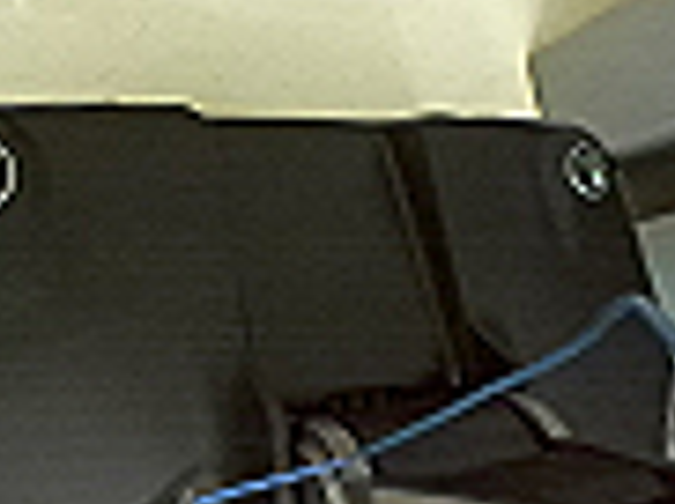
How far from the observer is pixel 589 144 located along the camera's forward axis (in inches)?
26.42

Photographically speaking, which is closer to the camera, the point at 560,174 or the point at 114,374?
the point at 114,374

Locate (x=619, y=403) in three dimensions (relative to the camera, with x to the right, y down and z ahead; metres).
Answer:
(0.244, 0.132, 0.612)

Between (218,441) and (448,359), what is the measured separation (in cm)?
21.2

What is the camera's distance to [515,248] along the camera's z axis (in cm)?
60.0

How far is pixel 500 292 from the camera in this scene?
0.577 metres

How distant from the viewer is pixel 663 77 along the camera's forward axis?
91.9 centimetres

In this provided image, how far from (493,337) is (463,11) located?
63.4 centimetres

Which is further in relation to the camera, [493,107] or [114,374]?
[493,107]

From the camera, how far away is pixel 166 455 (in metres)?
0.423

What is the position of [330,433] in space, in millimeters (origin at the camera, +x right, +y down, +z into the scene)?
(-5, 107, 401)

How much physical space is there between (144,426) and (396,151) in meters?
0.328

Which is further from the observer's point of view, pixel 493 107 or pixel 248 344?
pixel 493 107

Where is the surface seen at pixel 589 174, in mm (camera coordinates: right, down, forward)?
(237, -74, 658)

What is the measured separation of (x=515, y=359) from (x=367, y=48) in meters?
0.532

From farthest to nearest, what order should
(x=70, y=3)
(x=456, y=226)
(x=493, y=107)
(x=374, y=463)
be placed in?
(x=493, y=107) > (x=70, y=3) > (x=456, y=226) > (x=374, y=463)

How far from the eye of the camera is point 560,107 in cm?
103.9

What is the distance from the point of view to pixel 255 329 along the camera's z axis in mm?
497

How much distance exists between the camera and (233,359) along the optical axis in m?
0.452

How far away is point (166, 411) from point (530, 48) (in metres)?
0.874

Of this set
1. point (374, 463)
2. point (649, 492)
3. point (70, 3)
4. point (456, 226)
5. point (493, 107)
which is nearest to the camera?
point (649, 492)

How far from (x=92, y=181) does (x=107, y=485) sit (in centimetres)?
19.9

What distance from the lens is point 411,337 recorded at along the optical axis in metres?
0.559
